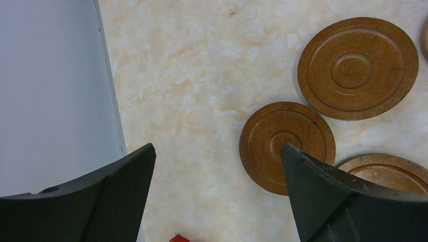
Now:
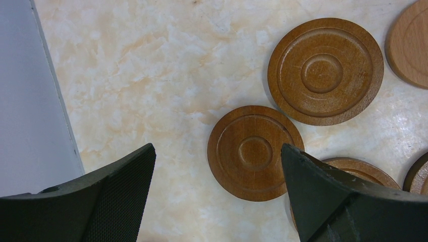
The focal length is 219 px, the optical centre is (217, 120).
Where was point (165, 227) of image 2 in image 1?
[197, 219]
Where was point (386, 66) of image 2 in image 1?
[422, 60]
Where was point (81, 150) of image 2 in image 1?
[127, 145]
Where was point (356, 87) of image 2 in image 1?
[388, 82]
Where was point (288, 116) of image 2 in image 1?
[318, 111]
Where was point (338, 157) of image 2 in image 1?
[373, 153]
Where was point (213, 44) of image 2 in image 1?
[247, 48]
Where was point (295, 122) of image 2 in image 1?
[325, 118]
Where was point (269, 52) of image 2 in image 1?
[299, 53]
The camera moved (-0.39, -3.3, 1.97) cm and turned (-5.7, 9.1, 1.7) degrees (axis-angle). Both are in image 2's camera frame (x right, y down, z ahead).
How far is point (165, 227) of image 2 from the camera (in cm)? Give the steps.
In image 1: (197, 219)
Lens distortion: small
Without the rotation = (197, 219) rotated by (5.7, -9.1, -1.7) degrees = (165, 197)
Shift in y = 197 − 227 = -30 px
Pixels from centre = 197 − 120 = 77 px
Depth = (focal length × move down − pixels from centre × move ahead) / shift = (219 × (-3.3) − 77 × 1.97) / (-30) = (-722.7 − 151.69) / (-30) = -874.39 / (-30) = 29.1 cm
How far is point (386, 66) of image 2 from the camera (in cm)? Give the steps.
In image 1: (422, 60)
Lens distortion: small
Without the rotation = (422, 60) rotated by (5.7, -9.1, -1.7) degrees = (368, 40)
Shift in y = 40 − 66 = -26 px
Pixels from centre = 40 − 120 = -80 px
Depth = (focal length × move down − pixels from centre × move ahead) / shift = (219 × (-3.3) − (-80) × 1.97) / (-26) = (-722.7 − (-157.6)) / (-26) = -565.1 / (-26) = 21.7 cm
